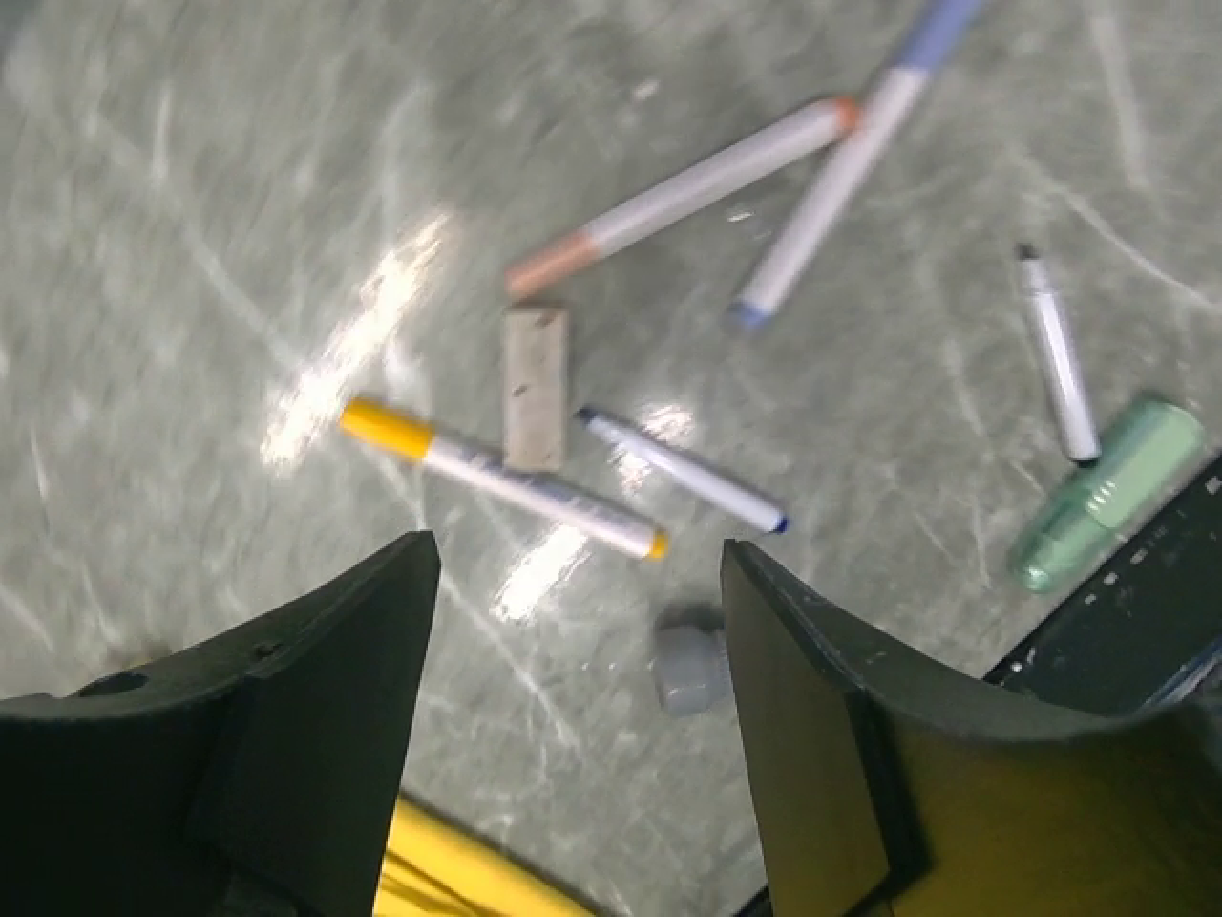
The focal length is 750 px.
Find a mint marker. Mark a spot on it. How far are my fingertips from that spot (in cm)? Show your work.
Where the fingertips would meet: at (578, 552), depth ≈ 14.9 cm
Mint marker: at (1108, 493), depth ≈ 27.8 cm
Ahead = object depth − fingertip depth = 27.8 − 14.9 = 12.9 cm
Right of the fingertips ≈ 19.3 cm
Down from the fingertips ≈ -0.6 cm
Distance = √(ahead² + right² + down²) = √(12.9² + 19.3² + (-0.6)²) = 23.2 cm
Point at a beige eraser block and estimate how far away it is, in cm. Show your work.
Location: (535, 388)
Edge pixels: (537, 302), (537, 470)
Size in the image = 470 − 302 = 168 px
True size ≈ 5.7 cm
Distance = focal length × true size / size in the image = 750 × 5.7 / 168 = 25.4 cm
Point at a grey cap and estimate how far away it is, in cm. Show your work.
Location: (688, 669)
Edge pixels: (686, 625), (695, 714)
Size in the image = √((695 − 686)² + (714 − 625)²) = 89 px
True size ≈ 3.2 cm
Distance = focal length × true size / size in the image = 750 × 3.2 / 89 = 27.0 cm
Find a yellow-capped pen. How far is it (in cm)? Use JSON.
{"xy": [501, 478], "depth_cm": 26.2}
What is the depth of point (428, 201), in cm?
24.2
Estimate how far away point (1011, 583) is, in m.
0.301
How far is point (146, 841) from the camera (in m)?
0.060
